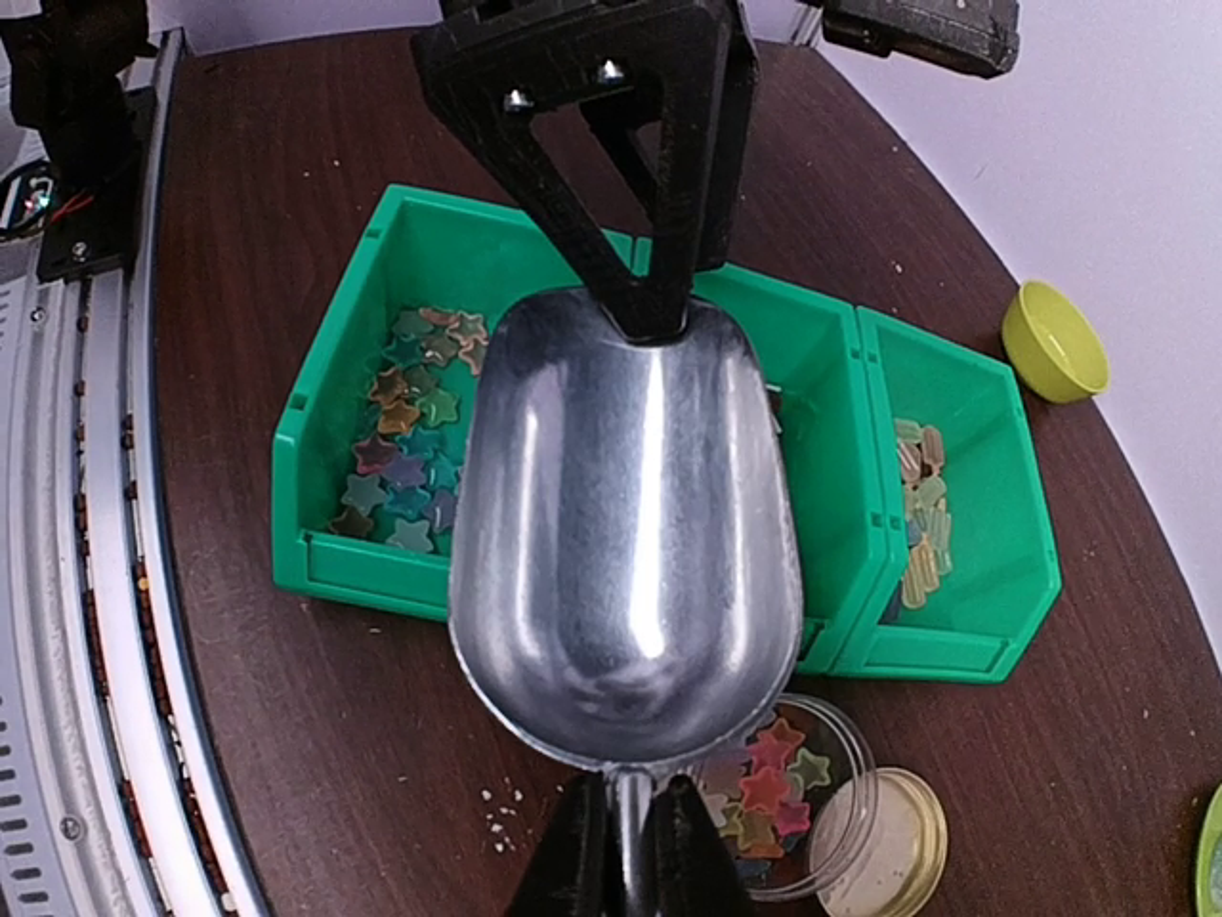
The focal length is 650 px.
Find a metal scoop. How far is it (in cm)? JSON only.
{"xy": [625, 583], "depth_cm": 11.6}
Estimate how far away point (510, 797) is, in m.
0.24
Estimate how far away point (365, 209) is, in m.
0.36
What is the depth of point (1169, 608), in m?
0.41
